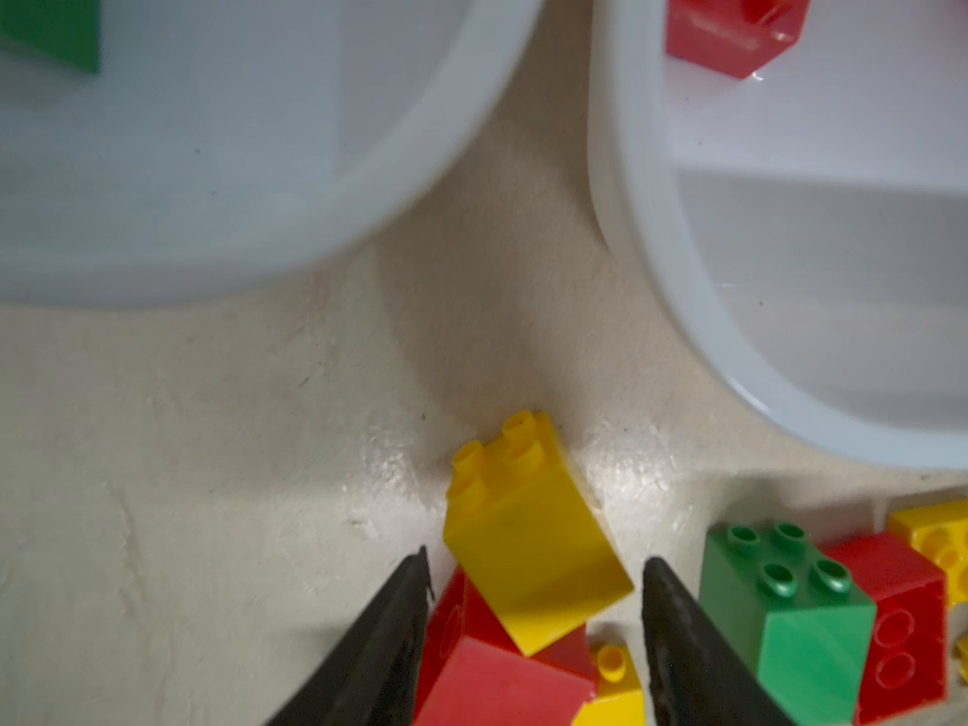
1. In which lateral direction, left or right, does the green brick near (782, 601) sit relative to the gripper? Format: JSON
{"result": "right"}
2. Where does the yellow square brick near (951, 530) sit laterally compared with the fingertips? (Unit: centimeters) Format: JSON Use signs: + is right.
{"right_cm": 14.2}
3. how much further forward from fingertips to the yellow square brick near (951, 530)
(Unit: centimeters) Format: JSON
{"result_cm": 3.4}
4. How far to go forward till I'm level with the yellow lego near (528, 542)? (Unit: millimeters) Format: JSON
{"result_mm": 5}
